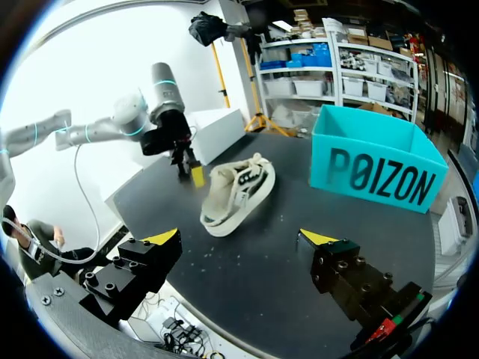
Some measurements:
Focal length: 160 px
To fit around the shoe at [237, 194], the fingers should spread fourteen centimetres.
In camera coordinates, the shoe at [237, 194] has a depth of thirty-five centimetres.
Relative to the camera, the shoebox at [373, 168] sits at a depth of twenty-six centimetres.
